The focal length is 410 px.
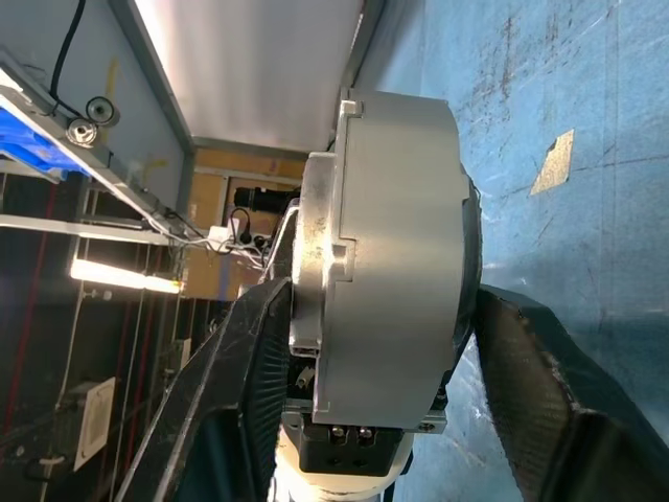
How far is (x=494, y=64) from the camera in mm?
271

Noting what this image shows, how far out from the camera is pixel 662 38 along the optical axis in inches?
5.80

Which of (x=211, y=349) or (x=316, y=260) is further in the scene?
(x=316, y=260)

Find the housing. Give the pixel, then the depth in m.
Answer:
(397,241), 0.084 m

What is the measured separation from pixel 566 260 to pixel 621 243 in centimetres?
2.9

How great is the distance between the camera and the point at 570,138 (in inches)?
7.40

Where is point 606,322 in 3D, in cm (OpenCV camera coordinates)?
(10.5, 2.6, 15.4)

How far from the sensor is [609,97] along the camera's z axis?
0.550ft

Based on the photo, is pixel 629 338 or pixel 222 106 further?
pixel 222 106

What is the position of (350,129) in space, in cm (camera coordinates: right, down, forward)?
(0.5, -2.8, 9.5)

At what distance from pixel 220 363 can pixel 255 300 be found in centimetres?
1.8

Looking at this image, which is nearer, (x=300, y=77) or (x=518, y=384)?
(x=518, y=384)

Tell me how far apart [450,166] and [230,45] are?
3.022 ft

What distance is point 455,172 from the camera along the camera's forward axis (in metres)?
0.090

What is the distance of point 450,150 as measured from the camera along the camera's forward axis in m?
0.093

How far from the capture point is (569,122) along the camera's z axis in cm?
19.0

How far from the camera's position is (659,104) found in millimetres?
145

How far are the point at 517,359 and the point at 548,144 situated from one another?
0.163 m
